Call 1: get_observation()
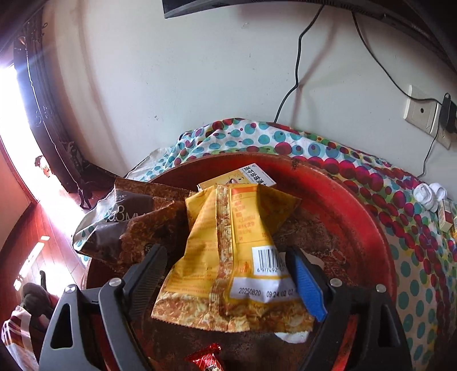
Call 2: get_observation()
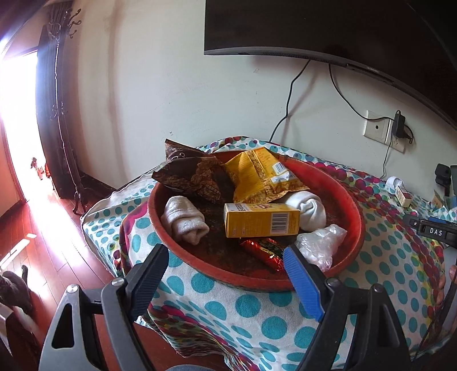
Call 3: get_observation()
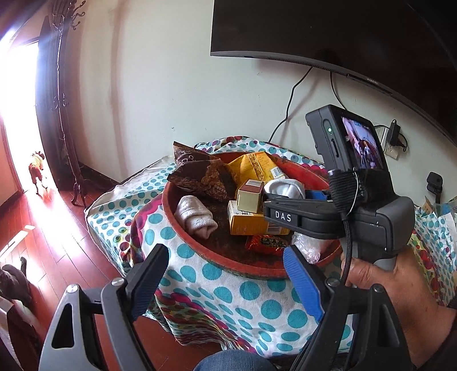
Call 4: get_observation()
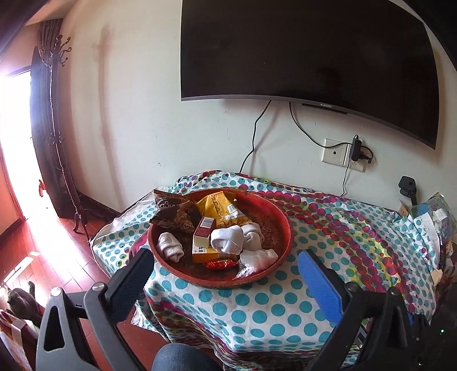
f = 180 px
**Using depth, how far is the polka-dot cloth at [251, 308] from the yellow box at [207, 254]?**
Roughly 0.133 m.

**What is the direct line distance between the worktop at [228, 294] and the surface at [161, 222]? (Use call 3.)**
Roughly 0.151 m.

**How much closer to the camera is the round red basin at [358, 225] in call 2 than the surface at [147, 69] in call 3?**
0.436 m.

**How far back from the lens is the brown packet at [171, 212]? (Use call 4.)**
Roughly 0.378 m.

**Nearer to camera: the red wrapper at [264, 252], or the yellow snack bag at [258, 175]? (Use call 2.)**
The red wrapper.

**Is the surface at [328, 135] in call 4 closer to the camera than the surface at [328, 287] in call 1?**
Nope.

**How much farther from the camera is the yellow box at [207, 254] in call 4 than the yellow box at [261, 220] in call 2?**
0.133 m.

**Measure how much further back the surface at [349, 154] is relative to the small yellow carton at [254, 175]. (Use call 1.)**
Roughly 0.071 m.

